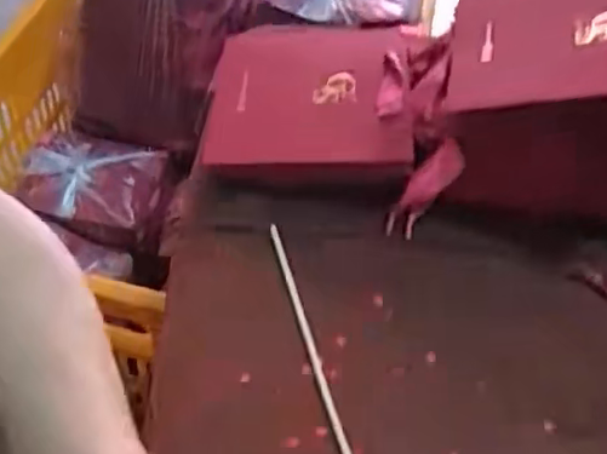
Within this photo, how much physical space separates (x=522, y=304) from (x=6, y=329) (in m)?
0.310

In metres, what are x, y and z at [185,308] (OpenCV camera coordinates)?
(-0.073, 0.049, 0.447)

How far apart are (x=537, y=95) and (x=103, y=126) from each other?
629mm

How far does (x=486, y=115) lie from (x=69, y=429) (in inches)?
12.36

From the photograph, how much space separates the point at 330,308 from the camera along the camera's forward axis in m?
0.459

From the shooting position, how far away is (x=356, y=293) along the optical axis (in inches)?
18.28

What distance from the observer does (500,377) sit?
439mm

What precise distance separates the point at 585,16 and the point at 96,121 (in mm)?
632

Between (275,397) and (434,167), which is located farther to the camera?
(434,167)

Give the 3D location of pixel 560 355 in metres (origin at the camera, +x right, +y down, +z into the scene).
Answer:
(0.141, 0.070, 0.452)

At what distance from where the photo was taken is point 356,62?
53.9 cm

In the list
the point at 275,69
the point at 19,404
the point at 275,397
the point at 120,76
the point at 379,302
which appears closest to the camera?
the point at 19,404

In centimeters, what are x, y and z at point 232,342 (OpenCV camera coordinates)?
(-4.3, 6.6, 43.2)

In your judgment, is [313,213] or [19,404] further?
[313,213]

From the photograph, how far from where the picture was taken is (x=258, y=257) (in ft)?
1.561

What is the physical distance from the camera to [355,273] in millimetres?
474

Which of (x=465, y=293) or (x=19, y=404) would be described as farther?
(x=465, y=293)

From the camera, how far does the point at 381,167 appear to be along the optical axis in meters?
0.489

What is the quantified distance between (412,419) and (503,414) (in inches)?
1.95

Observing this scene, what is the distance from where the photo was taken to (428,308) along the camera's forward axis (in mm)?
462

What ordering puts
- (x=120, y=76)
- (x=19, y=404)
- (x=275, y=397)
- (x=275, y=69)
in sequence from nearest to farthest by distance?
(x=19, y=404)
(x=275, y=397)
(x=275, y=69)
(x=120, y=76)

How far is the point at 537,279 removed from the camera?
1.576 feet

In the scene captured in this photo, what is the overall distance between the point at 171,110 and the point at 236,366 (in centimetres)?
54.2
